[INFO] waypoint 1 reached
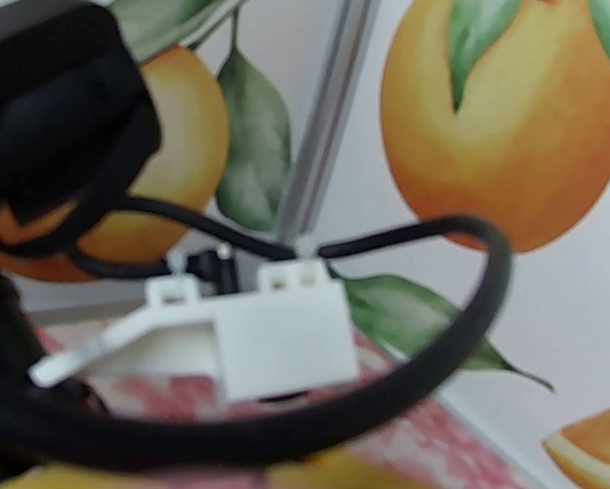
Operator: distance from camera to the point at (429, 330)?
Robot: About 60.2 centimeters
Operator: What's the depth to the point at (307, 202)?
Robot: About 70.4 centimeters
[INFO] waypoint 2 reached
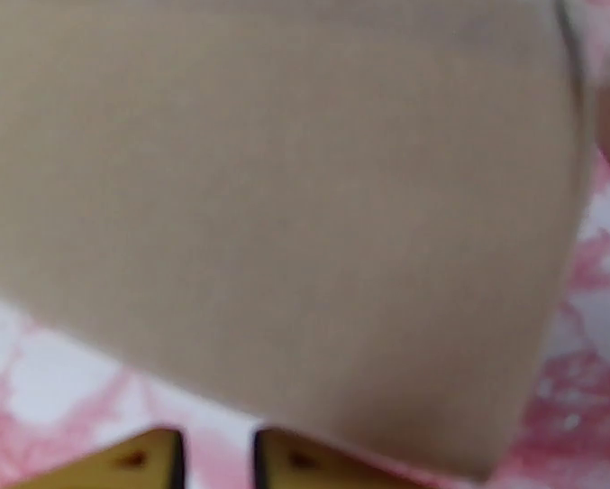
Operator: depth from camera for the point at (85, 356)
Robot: About 24.9 centimeters
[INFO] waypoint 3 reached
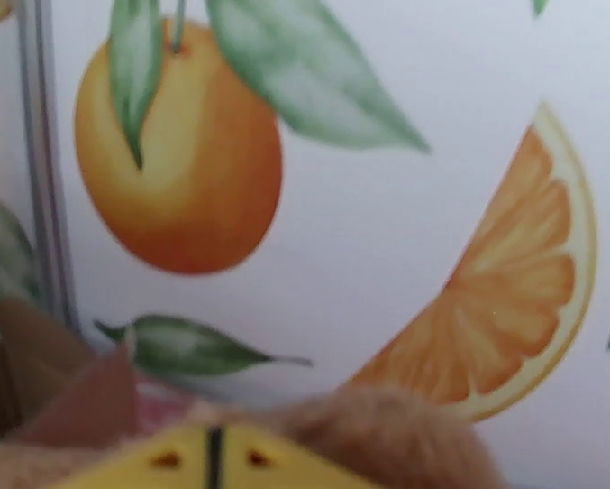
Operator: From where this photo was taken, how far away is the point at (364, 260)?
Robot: About 54.6 centimeters
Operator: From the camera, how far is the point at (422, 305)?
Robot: About 53.5 centimeters
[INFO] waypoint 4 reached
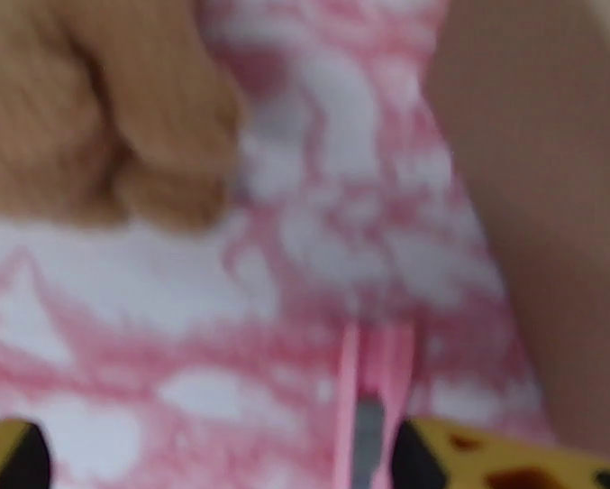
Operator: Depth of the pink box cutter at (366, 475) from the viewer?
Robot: About 26.8 centimeters
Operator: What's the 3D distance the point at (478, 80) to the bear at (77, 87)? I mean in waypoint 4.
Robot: About 17.0 centimeters
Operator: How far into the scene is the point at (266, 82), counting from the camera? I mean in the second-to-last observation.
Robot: About 52.8 centimeters
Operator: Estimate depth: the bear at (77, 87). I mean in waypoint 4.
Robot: About 19.3 centimeters
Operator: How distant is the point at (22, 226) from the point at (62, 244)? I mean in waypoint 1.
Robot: About 1.5 centimeters
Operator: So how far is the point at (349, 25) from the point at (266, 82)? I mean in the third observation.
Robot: About 9.7 centimeters
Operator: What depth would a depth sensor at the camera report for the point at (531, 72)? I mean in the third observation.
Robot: About 42.2 centimeters
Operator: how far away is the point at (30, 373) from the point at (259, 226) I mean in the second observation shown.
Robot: About 21.1 centimeters
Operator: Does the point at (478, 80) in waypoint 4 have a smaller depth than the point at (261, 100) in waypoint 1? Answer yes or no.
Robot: Yes
